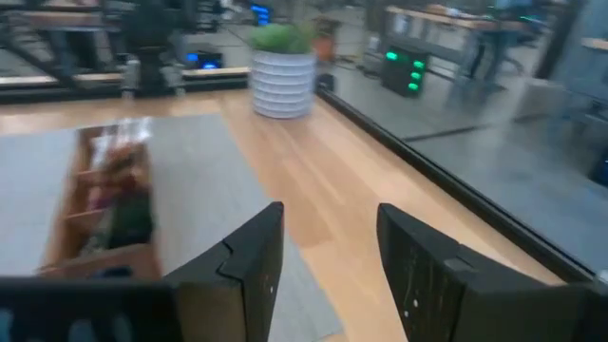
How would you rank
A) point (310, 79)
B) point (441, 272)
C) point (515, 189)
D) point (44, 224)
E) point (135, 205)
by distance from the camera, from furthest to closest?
point (515, 189) → point (310, 79) → point (44, 224) → point (135, 205) → point (441, 272)

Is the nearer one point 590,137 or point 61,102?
point 61,102

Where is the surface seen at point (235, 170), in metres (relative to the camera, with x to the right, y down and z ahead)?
(-0.098, -0.001, 0.443)

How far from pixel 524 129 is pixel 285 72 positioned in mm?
3087

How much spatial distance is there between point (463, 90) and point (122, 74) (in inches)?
131.04

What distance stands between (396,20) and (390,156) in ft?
10.450

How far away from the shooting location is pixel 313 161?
48.4 cm

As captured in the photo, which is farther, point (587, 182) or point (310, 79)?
point (587, 182)

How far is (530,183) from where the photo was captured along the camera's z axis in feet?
7.014

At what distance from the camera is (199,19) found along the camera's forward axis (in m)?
0.527

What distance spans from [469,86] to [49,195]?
362.6cm

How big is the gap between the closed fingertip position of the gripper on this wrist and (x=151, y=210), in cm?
20.1

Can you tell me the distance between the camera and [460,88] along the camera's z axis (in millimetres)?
3199

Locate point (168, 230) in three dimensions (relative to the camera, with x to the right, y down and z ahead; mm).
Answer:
(-145, 63, 332)

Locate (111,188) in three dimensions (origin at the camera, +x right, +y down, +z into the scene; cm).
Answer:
(-18.1, 1.6, 28.9)

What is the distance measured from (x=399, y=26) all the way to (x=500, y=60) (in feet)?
3.350

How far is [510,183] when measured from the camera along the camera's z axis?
212.6cm

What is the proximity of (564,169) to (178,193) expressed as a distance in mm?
2862

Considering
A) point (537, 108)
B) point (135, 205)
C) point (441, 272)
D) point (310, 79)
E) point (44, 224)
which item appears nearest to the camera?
point (441, 272)

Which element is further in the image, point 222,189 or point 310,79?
point 310,79

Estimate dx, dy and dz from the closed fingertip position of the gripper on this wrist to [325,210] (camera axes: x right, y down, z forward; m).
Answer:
(0.016, 0.029, 0.273)

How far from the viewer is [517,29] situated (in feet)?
8.999

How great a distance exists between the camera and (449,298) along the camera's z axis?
6.5 centimetres

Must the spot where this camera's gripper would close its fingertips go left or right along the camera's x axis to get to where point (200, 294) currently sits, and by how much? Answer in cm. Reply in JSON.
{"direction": "left", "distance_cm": 2.5}

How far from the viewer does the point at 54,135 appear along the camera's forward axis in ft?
1.615

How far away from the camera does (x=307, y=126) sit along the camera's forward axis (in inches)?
23.23

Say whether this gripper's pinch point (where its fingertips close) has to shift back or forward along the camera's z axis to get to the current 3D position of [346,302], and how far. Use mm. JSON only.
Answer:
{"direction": "forward", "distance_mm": 163}
